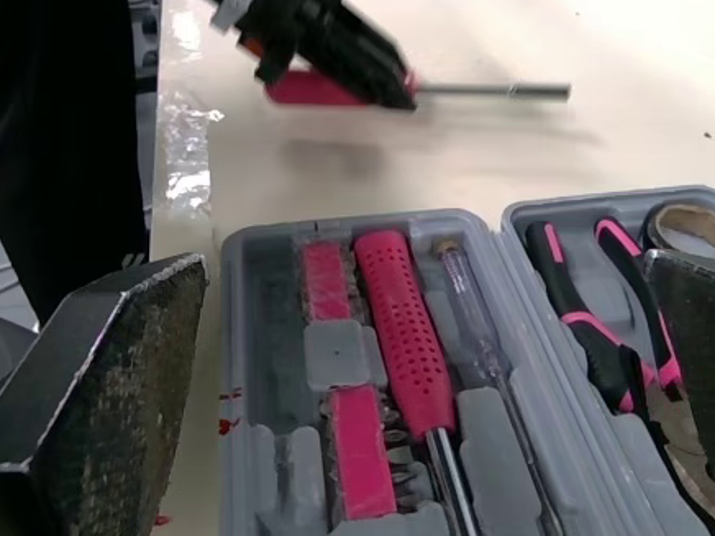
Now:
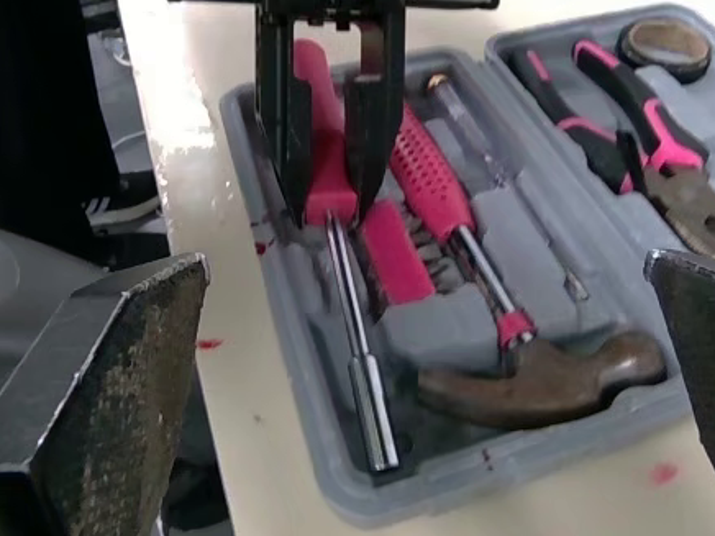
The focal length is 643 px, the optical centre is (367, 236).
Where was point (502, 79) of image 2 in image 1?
[513, 256]
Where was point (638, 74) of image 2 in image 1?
hidden
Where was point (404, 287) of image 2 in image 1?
[364, 497]
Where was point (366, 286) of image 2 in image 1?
[325, 488]
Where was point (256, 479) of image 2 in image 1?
out of view
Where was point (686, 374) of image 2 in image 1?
on the gripper
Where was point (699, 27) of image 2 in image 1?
out of view
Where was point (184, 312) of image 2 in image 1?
on the gripper
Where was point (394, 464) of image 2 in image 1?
out of view
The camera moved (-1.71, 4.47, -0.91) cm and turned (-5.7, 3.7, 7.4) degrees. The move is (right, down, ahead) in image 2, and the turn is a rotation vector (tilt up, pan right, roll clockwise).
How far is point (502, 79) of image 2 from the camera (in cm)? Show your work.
In image 1: (513, 256)
Lens distortion: small
With the camera's turn undone = (513, 256) rotated by (5.7, -3.7, -7.4) degrees = (468, 176)
Parallax in y = 176 - 79 = 97 px
Pixels from centre = 176 - 236 = -60 px
Depth = (focal length * move down - pixels from centre * move ahead) / parallax = (643 * 4.47 - (-60) * (-0.91)) / 97 = (2874.21 - 54.6) / 97 = 2819.61 / 97 = 29.1 cm
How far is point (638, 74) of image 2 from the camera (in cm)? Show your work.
In image 1: hidden, so can't triangulate
Depth by eye ~ 29.6 cm
